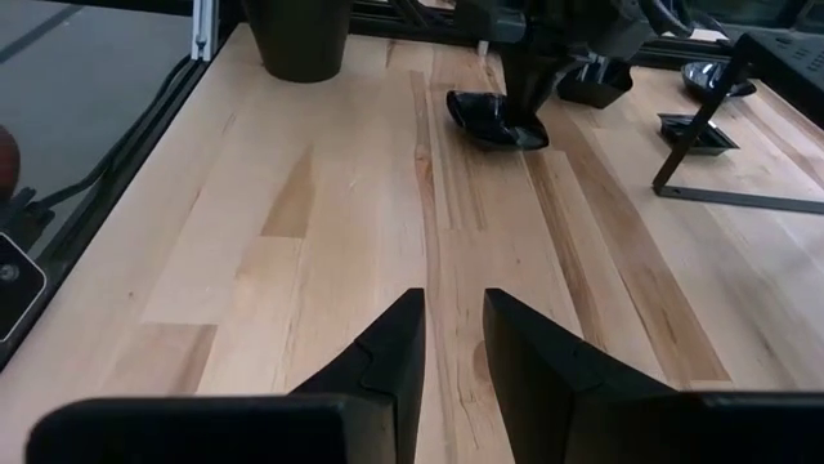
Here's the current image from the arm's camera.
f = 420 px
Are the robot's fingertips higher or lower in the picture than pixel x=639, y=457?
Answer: Higher.
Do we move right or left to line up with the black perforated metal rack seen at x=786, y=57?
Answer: Right.
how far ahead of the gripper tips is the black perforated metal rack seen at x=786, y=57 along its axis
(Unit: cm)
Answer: 19.0 centimeters.
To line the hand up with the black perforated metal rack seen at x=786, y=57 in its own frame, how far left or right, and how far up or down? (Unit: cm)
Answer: 22.2 centimeters right, then 6.7 centimeters up.
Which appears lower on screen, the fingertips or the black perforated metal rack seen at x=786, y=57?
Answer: The fingertips.
